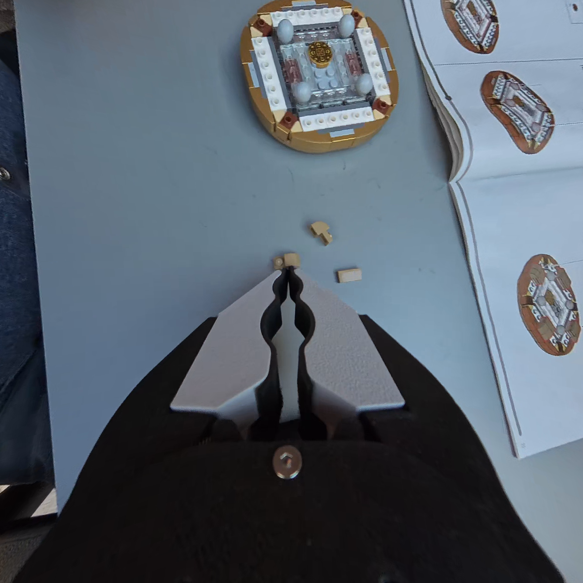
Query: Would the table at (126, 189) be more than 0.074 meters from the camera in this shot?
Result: Yes
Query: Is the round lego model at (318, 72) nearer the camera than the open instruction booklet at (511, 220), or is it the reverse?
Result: The round lego model, by the look of it.
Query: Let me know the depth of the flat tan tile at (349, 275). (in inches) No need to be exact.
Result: 6 inches from the camera.
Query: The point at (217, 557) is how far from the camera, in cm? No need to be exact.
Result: Roughly 4 centimeters from the viewpoint.
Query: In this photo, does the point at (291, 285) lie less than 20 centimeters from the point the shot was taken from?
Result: Yes
